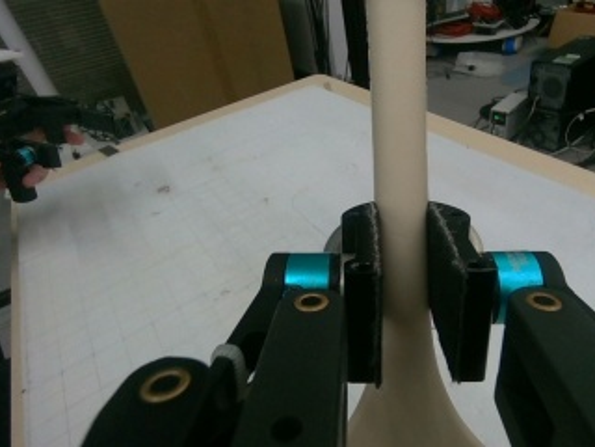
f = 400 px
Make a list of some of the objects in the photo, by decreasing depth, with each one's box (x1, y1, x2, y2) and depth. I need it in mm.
brown cardboard panel: [203, 0, 294, 101], 1972 mm
cardboard box: [100, 0, 294, 129], 1893 mm
brown cardboard panel: [100, 0, 225, 127], 1820 mm
white power supply box: [489, 91, 530, 140], 1694 mm

